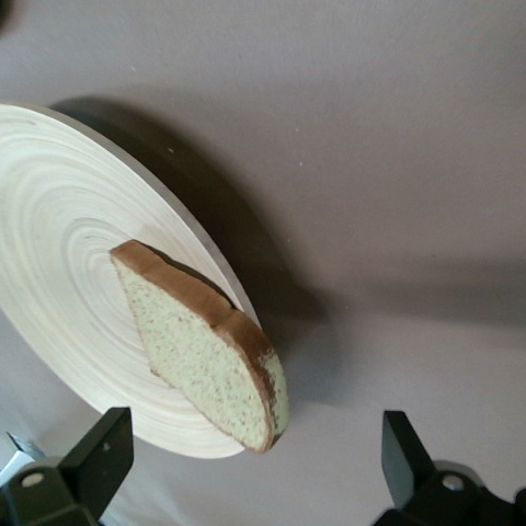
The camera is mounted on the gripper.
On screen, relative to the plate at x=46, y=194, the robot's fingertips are lower.
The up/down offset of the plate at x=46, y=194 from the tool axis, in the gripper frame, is 9.3 centimetres up.
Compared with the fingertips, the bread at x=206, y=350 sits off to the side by 3.4 centimetres left.
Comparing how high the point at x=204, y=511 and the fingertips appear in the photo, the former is lower.
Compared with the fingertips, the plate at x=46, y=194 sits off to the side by 15.7 centimetres left.
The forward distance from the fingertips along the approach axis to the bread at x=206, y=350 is 7.4 centimetres.
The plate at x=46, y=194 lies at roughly 29.4 centimetres from the camera.
